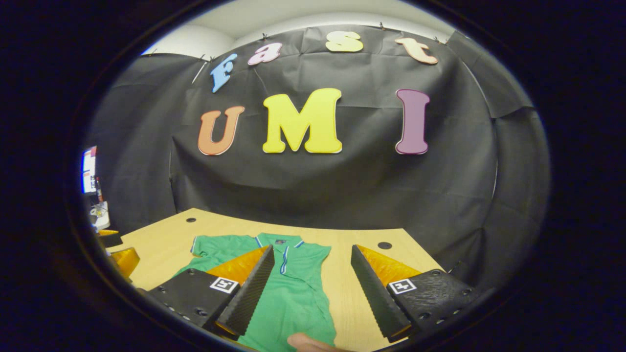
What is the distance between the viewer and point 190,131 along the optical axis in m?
0.665

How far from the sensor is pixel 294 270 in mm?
351

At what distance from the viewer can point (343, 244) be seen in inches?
19.79

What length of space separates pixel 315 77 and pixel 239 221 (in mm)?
810

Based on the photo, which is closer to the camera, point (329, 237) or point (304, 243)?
point (304, 243)

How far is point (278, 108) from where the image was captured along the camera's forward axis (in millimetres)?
606

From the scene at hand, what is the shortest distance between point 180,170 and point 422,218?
132.9 cm

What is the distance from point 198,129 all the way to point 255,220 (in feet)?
2.219

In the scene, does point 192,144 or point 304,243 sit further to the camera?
point 192,144

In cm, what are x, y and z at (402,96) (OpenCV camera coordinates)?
(34.5, -37.4, 45.9)

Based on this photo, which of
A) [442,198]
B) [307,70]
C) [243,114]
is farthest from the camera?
[243,114]

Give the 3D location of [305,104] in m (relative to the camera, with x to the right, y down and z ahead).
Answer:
(-0.035, -0.353, 0.573)

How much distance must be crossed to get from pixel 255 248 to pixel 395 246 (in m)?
0.482

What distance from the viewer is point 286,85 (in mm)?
582

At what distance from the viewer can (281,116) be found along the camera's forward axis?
0.606 metres

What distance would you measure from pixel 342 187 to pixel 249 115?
1.874 ft

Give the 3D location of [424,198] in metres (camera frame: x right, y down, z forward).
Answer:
(0.449, 0.085, 0.524)

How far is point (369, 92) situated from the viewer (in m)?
0.500

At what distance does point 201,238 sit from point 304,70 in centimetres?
91.3

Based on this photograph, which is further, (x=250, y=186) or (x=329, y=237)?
(x=250, y=186)

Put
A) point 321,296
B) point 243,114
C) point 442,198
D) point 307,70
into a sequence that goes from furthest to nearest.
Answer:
point 243,114
point 307,70
point 442,198
point 321,296

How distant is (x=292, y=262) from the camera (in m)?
0.388

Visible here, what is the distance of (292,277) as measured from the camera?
323 mm
